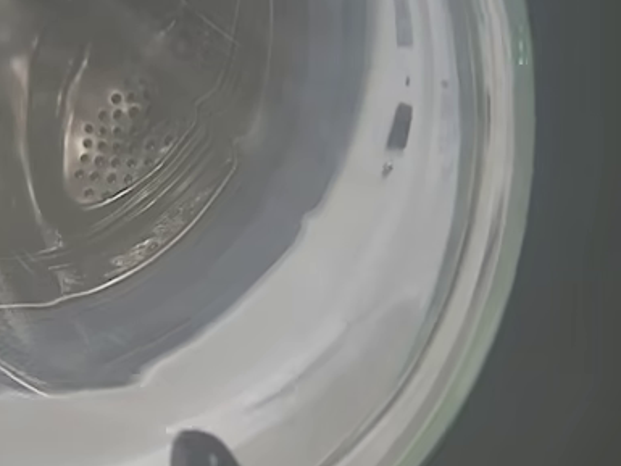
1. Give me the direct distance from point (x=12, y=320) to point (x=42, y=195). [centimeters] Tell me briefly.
distance from point (x=12, y=320) to point (x=42, y=195) is roughly 6.8 cm
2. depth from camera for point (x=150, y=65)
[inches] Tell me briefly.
The estimated depth of point (x=150, y=65) from the camera is 15.6 in.
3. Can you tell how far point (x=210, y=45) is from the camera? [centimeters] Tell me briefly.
The distance from the camera to point (x=210, y=45) is 39.5 cm.
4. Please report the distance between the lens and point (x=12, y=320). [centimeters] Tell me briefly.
From the lens, point (x=12, y=320) is about 40.2 cm away.
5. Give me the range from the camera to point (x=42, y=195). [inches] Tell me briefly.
Measured from the camera, point (x=42, y=195) is 15.7 in away.
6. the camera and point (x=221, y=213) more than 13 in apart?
yes
